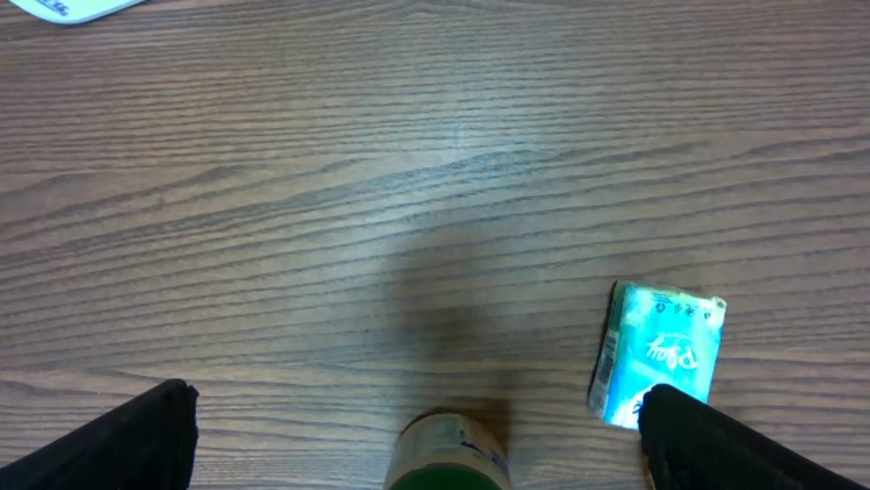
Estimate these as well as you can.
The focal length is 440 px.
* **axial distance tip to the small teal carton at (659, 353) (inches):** 4.3
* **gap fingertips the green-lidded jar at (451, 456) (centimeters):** 12.0
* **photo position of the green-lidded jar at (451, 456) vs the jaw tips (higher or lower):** lower
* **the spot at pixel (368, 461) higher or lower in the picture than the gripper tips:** lower
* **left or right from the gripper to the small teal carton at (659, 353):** right
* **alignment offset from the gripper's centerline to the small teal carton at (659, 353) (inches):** right by 4.5 / down by 2.8
